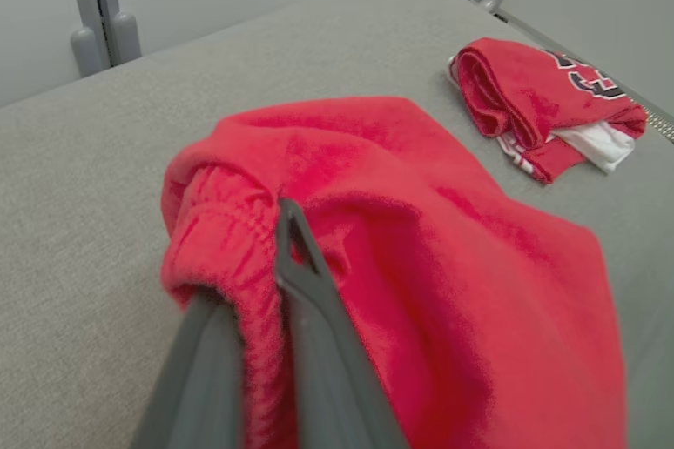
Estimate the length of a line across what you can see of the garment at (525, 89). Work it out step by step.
True size ≈ 18.6 cm
Edges: (472, 42), (614, 167)
Apparent size = sqrt((614 - 472)^2 + (167 - 42)^2) = 189 px
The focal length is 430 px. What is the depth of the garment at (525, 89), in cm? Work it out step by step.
Depth = focal length * true size / apparent size = 430 * 18.6 / 189 = 42.3 cm
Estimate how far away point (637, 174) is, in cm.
43.0
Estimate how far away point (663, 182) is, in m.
0.43
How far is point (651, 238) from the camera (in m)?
0.39
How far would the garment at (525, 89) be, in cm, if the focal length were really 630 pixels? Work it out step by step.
Depth = focal length * true size / apparent size = 630 * 18.6 / 189 = 62.0 cm
